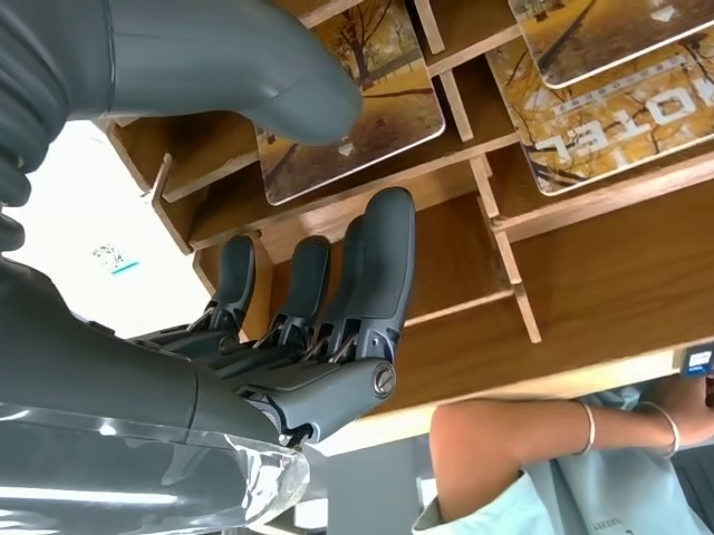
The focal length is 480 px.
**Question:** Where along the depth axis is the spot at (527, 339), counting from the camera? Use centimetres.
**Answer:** ~17.9cm.

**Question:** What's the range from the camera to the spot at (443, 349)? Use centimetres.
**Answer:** ~19.1cm.

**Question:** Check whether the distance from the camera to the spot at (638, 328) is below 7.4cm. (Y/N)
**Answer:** N.

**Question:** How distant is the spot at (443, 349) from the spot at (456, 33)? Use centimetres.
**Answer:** ~11.4cm.

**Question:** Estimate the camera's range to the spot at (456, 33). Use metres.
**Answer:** ~0.131m.

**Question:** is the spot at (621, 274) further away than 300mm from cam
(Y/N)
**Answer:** N.

